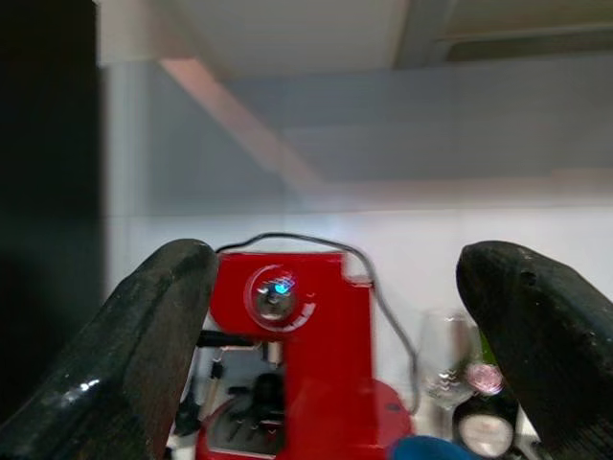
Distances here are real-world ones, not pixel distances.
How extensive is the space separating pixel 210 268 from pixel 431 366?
48.5 cm

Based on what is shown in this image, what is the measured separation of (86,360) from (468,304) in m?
0.084

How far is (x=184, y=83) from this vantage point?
0.689 metres

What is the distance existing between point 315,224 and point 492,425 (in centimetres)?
36.8

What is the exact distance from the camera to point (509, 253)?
0.083 meters

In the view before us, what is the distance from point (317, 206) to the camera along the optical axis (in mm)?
640

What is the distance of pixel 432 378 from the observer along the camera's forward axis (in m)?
0.501

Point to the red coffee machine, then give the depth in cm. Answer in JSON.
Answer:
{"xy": [286, 364], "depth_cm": 42.6}

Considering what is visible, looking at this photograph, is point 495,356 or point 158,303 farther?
point 495,356

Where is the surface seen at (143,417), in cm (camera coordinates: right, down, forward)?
(-2.7, 3.2, 6.2)

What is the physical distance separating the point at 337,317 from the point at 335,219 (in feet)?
0.765

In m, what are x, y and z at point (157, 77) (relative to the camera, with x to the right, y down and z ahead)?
(-0.275, -0.266, 0.697)

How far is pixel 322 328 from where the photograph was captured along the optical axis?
1.400 feet

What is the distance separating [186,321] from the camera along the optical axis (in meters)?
0.080

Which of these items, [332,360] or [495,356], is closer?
[495,356]

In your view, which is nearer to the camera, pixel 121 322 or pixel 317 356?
pixel 121 322

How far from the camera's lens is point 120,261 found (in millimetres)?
670

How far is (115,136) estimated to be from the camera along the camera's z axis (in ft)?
2.295
